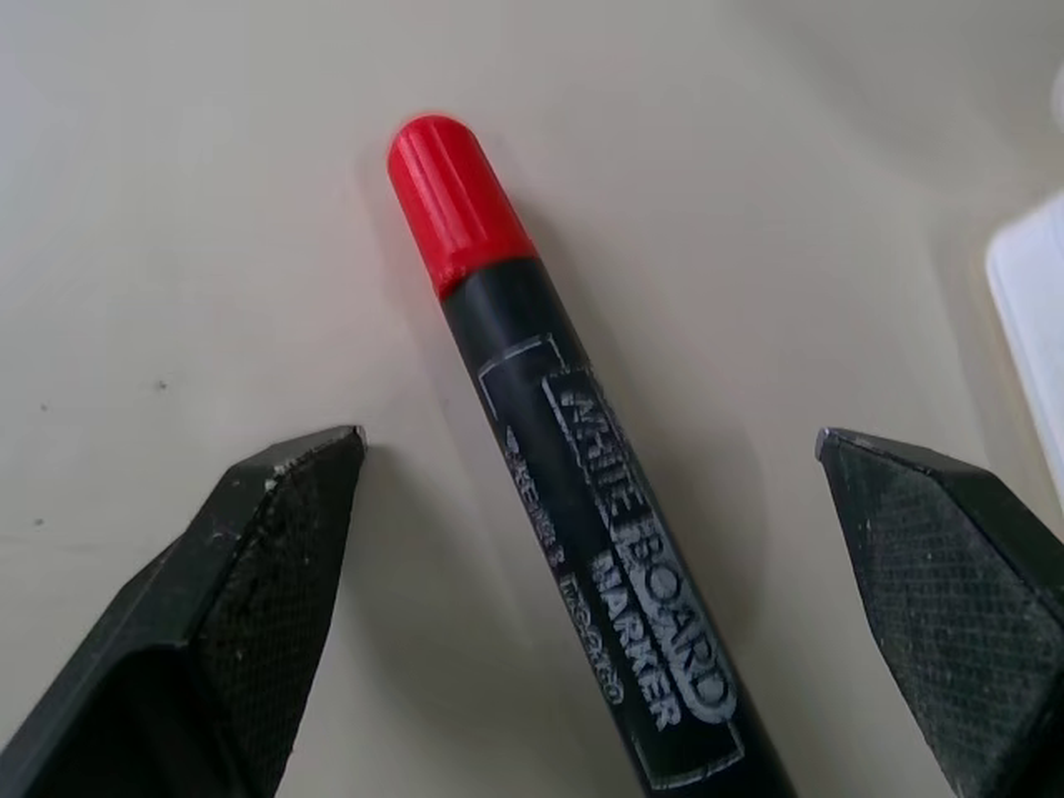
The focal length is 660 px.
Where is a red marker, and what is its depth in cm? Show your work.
Location: (551, 499)
Edges: (521, 497), (629, 445)
Size in pixels = sqrt((629 - 521)**2 + (497 - 445)**2) = 120 px
Actual size ~ 1.6 cm
Distance from the camera = focal length * actual size / size in pixels = 660 * 1.6 / 120 = 8.8 cm
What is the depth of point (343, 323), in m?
0.107
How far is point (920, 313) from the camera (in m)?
0.128
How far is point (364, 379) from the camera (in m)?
0.105
